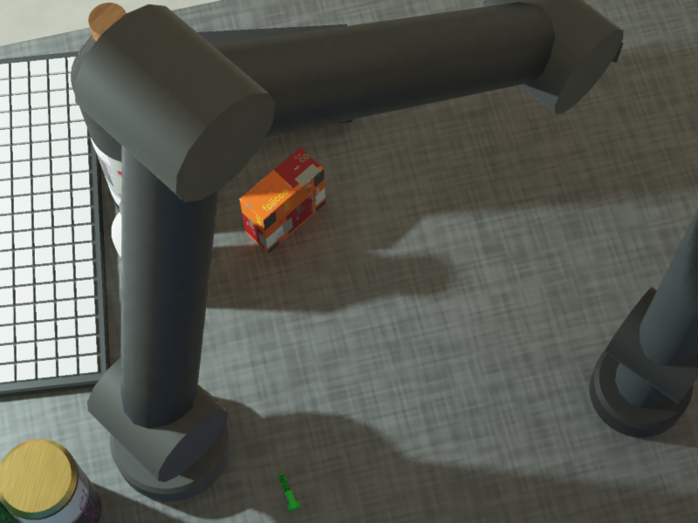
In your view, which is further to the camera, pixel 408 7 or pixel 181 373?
pixel 408 7

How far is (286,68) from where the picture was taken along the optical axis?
82.4 centimetres

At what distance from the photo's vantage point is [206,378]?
1264mm

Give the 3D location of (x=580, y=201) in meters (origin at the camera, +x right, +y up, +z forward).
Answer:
(0.226, 0.058, 1.333)

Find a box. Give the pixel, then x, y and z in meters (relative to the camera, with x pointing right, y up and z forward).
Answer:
(283, 200), at (-0.060, 0.056, 1.253)

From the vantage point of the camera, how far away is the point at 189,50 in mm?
776

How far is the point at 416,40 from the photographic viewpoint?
0.91 meters

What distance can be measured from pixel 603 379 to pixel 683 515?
0.453 feet

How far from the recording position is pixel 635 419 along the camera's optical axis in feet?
3.96

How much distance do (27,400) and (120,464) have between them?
0.12 m

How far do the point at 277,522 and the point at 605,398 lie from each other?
1.018 ft

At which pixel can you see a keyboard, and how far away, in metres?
(49,234), 1.305 metres

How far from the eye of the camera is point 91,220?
131.3cm

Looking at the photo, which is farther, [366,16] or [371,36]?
[366,16]

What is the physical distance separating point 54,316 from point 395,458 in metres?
0.34

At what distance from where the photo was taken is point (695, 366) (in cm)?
110.0

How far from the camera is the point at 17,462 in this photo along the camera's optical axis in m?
1.11

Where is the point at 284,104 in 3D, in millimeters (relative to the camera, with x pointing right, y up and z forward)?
(-39, 95, 823)

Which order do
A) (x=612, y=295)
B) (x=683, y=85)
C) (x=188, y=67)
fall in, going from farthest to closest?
(x=683, y=85)
(x=612, y=295)
(x=188, y=67)
